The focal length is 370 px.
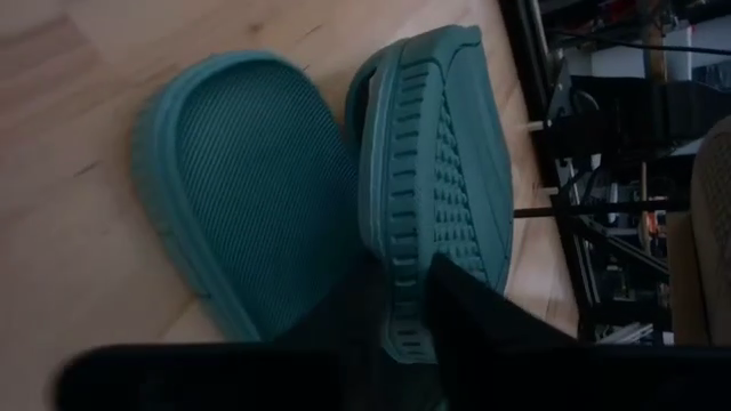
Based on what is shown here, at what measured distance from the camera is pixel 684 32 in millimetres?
1722

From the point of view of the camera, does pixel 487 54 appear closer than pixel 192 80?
No

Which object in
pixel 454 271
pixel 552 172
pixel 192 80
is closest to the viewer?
pixel 454 271

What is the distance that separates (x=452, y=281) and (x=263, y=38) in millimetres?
139

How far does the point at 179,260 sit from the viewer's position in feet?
0.391

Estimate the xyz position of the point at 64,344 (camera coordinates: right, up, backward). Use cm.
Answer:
(-8.7, -3.9, -10.5)

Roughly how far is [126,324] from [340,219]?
0.083m

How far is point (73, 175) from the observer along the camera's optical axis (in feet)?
0.356

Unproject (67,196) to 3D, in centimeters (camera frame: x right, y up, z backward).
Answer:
(-8.8, 0.4, -10.7)

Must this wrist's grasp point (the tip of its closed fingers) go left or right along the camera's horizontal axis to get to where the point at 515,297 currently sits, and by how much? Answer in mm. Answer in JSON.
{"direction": "right", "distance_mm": 153}

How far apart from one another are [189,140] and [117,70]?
1.46 inches

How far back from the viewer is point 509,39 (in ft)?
1.483

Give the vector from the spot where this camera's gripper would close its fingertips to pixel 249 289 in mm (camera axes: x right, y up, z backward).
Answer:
(-50, -8, -16)

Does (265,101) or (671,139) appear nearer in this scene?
(265,101)

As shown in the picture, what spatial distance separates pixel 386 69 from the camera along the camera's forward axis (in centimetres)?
10.9

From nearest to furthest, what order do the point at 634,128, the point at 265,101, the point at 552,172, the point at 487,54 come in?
the point at 265,101 < the point at 487,54 < the point at 634,128 < the point at 552,172

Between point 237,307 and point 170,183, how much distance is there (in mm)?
45

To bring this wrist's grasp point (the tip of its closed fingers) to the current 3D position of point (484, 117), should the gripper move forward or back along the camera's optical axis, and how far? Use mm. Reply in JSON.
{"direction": "forward", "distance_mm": 41}

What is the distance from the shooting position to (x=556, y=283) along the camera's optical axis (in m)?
0.560

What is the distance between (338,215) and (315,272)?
0.026 meters

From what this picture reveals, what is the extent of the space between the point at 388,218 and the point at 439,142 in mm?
31

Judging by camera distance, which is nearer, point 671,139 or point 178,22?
point 178,22

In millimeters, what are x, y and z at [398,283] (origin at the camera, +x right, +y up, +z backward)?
(8, -19, -95)

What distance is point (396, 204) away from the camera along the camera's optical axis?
9.6 centimetres

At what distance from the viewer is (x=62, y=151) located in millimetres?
107

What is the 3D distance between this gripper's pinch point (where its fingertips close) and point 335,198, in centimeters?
5.6

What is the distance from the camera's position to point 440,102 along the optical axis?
0.109 meters
